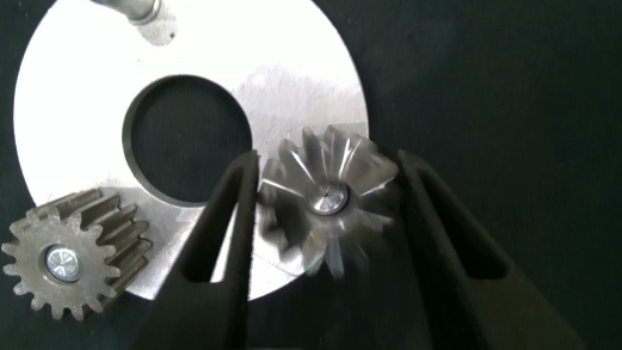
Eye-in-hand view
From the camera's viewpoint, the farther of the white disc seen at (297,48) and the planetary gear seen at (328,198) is the white disc.
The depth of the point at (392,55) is 15cm.
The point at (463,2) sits 14cm from the camera.
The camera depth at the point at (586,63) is 15cm.
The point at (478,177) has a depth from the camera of 15cm.
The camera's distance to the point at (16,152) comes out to 15cm.
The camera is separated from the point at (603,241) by 16cm.
